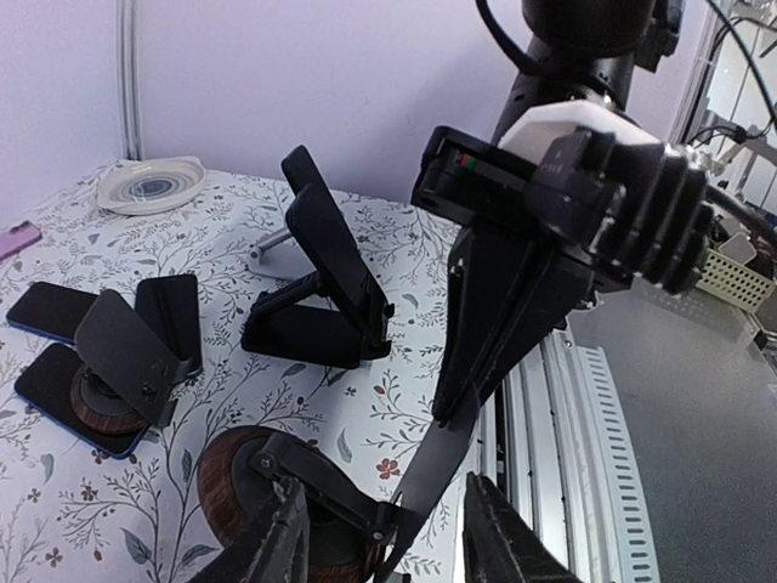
<question>How far across, left or right, is the black phone @ (50,310) from the jaws (centimetres)? Format: JSON Positive means right.</question>
<answer>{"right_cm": -35.8}</answer>
<question>Still short of the black phone @ (50,310) after the jaws advance 40 centimetres straight ahead? Format: JSON</question>
<answer>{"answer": false}</answer>
